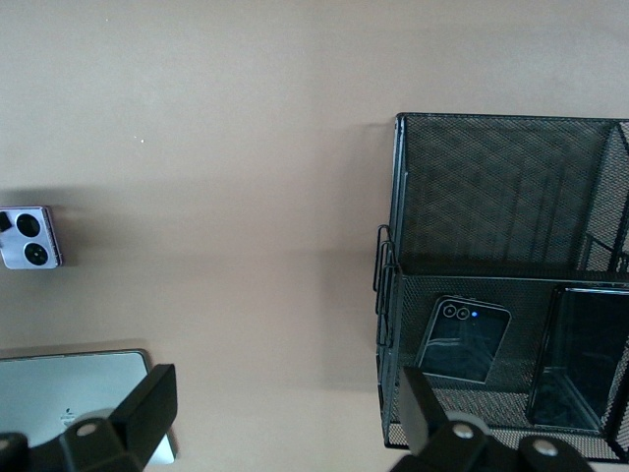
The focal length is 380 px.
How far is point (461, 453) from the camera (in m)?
0.096
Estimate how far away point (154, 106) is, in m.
0.453
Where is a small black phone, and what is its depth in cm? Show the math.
Pixel: (464, 339)
Edge pixels: (429, 327), (497, 352)
Size in pixels = √((497 - 429)² + (352 - 327)²) = 72 px
True size ≈ 7.4 cm
Depth = focal length · true size / size in pixels = 380 · 7.4 / 72 = 39.1 cm
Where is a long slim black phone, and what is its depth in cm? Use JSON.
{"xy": [590, 359], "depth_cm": 36.9}
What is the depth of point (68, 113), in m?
0.462
